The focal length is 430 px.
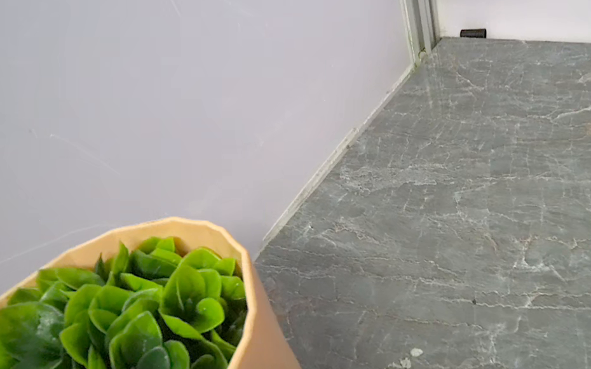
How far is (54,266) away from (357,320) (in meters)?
0.169

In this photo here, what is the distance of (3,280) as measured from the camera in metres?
0.295

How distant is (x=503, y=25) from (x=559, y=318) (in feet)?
1.391

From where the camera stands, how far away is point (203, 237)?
22.5 cm

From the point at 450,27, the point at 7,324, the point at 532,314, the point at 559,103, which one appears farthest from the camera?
the point at 450,27

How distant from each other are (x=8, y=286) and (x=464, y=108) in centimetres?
38.4

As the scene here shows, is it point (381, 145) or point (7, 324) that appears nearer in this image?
point (7, 324)

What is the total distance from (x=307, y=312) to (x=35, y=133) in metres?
0.190

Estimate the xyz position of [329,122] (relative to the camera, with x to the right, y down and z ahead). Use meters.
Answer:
(0.041, -0.062, 0.479)

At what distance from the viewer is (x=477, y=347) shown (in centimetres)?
24.1

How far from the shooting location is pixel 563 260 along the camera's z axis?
0.257 m

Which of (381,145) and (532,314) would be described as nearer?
(532,314)

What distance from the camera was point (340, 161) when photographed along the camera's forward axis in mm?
439

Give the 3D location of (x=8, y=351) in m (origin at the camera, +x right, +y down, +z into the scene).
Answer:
(-0.104, 0.061, 0.193)

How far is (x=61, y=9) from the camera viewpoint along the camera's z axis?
0.989ft

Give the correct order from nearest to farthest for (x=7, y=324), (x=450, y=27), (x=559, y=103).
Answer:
(x=7, y=324)
(x=559, y=103)
(x=450, y=27)

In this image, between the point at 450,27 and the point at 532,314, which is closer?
the point at 532,314

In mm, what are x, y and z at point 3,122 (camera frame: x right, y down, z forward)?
(-151, -29, 288)

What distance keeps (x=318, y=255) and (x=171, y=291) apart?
17.1cm

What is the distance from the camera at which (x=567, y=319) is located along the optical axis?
0.228 m

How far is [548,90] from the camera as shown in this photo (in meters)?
0.401

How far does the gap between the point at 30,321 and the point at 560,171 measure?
0.347 m

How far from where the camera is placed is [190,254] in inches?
8.84
